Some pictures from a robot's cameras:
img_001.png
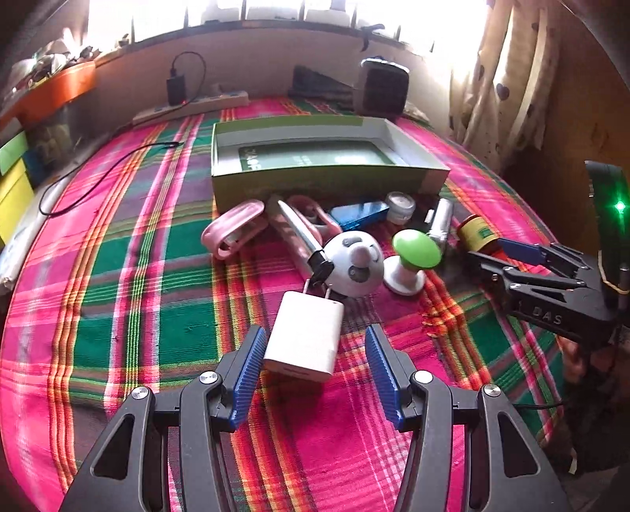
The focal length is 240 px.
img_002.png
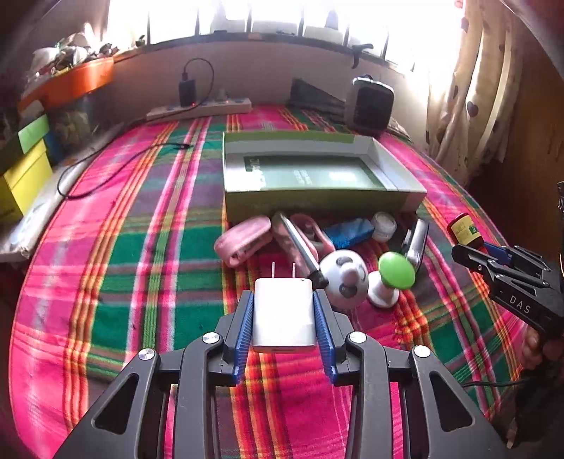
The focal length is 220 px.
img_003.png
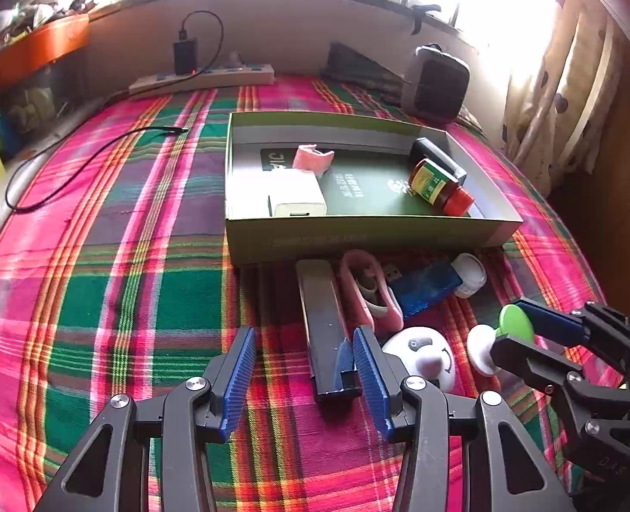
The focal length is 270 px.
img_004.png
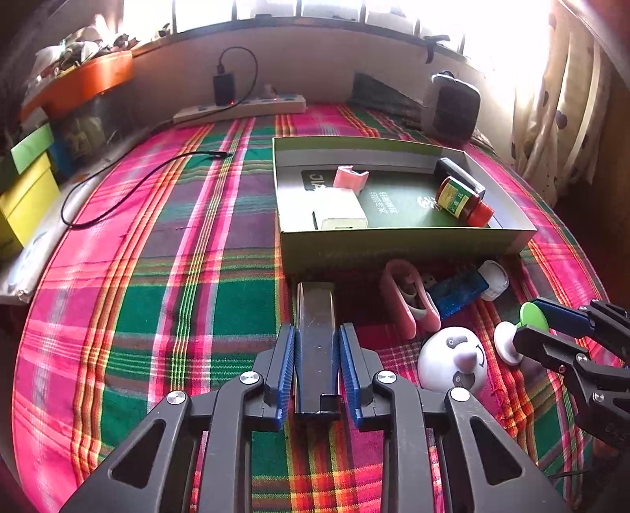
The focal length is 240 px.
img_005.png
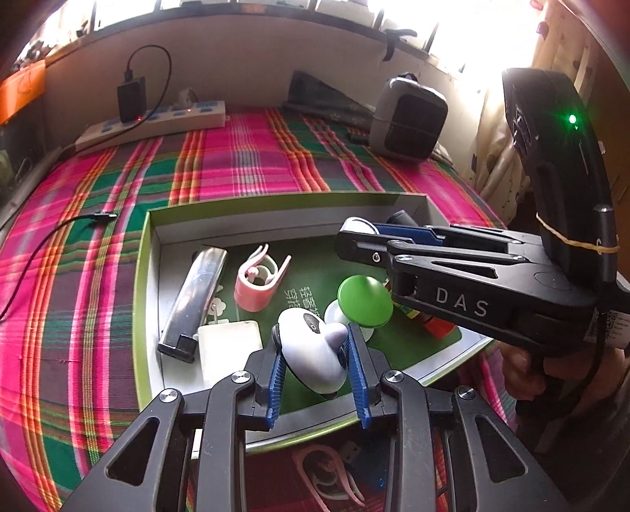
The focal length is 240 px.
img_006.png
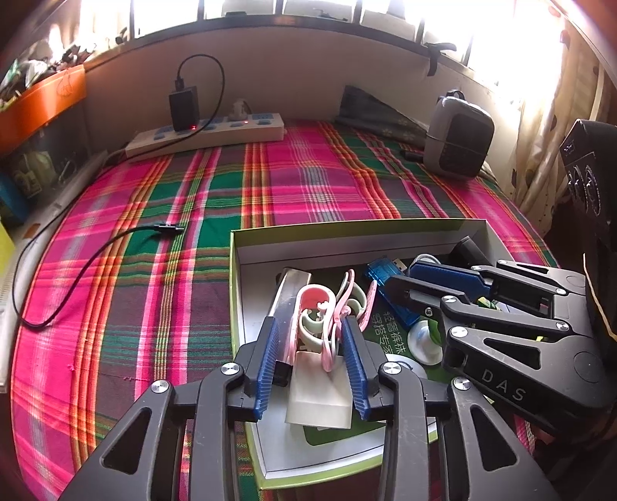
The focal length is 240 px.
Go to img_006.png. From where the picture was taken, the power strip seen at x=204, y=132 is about 0.283 metres away.
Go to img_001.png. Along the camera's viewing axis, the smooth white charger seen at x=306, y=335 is 0.106 metres out.
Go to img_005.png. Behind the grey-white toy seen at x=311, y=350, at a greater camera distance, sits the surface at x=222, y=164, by 0.135 metres.
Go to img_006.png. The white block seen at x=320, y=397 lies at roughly 0.104 metres from the camera.
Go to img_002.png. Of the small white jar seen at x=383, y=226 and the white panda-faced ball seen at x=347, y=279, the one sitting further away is the small white jar.
